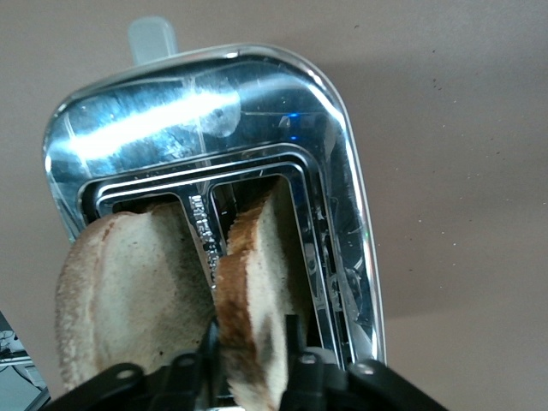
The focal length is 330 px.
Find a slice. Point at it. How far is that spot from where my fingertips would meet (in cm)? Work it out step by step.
Where the fingertips would meet: pixel (256, 334), depth ≈ 16.4 cm
Slice: pixel (134, 301), depth ≈ 14.7 cm
Forward = object depth - fingertip depth = 14.7 - 16.4 = -1.7 cm
Right of the fingertips ≈ -5.3 cm
Down from the fingertips ≈ -2.1 cm
Straight-line distance = √(forward² + right² + down²) = √((-1.7)² + (-5.3)² + (-2.1)²) = 5.9 cm
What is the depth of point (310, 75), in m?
0.133
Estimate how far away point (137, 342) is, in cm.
14.7
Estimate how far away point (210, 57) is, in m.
0.132
